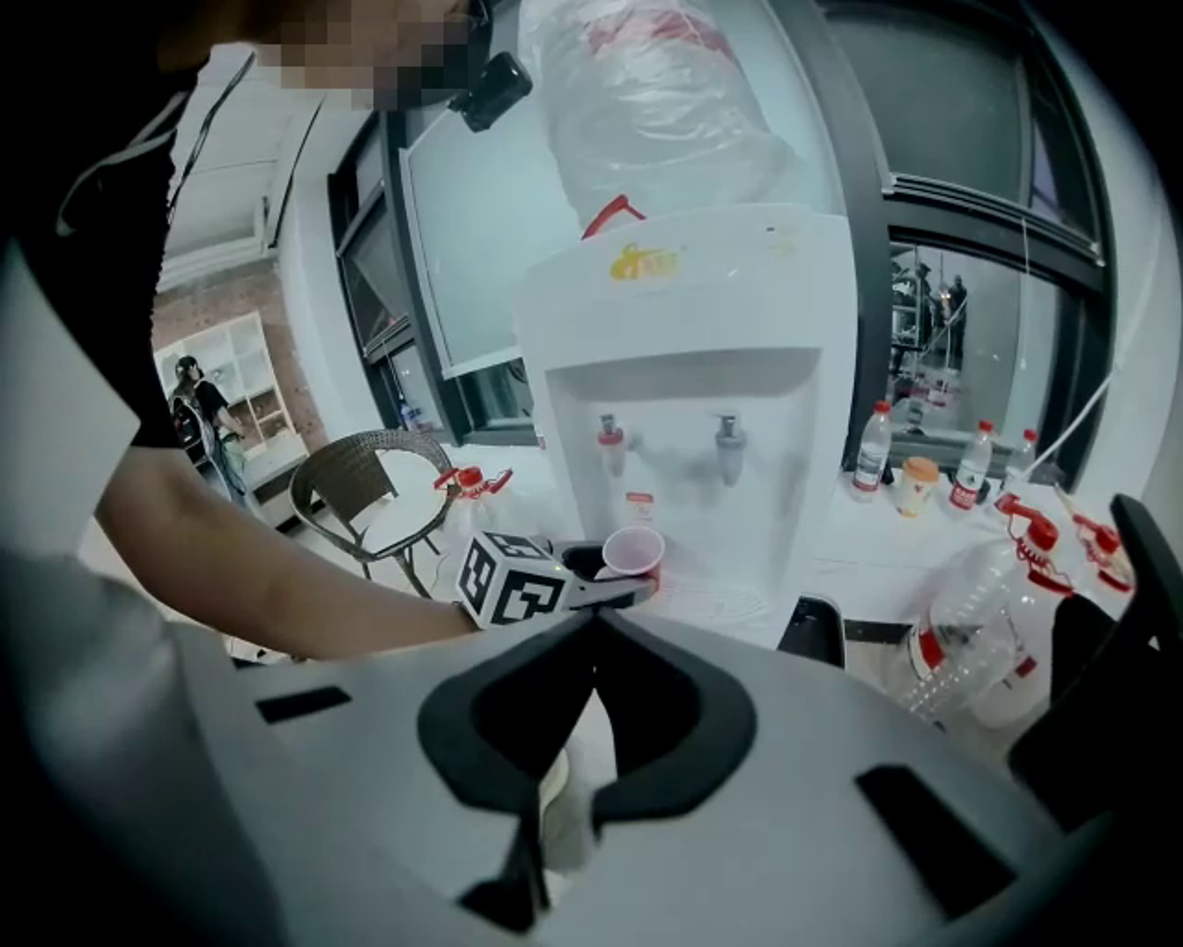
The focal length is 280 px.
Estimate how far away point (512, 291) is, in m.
0.247
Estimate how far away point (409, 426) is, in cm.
173.3
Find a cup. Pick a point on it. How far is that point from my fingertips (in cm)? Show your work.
Where the fingertips would meet: pixel (579, 603), depth ≈ 10.7 cm
Cup: pixel (634, 552), depth ≈ 34.4 cm
Forward = object depth - fingertip depth = 34.4 - 10.7 = 23.7 cm
Right of the fingertips ≈ 5.5 cm
Down from the fingertips ≈ 4.9 cm
Total distance = √(forward² + right² + down²) = √(23.7² + 5.5² + 4.9²) = 24.8 cm
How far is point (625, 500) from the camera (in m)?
0.347
